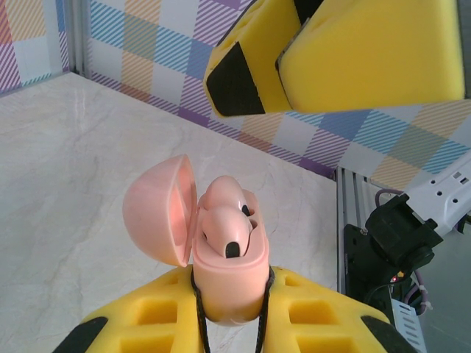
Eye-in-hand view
From the image, the width of the pink earbud at x=226, y=227 is estimated at 0.013 m.
